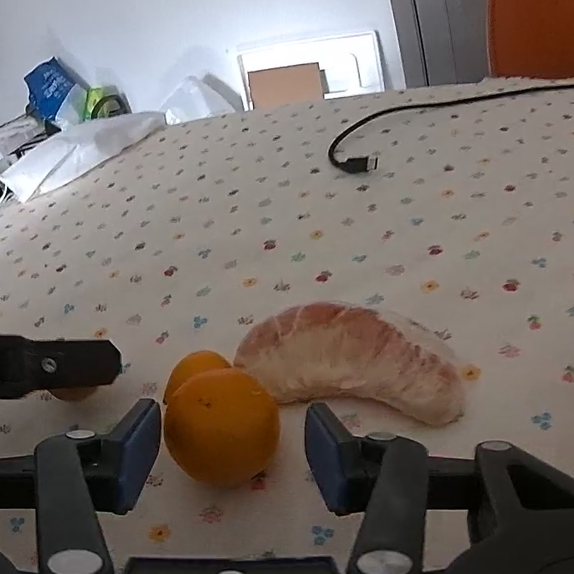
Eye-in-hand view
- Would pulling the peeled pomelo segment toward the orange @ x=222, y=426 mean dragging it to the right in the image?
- no
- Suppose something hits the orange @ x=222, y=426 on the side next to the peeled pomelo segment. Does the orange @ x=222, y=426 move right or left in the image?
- left
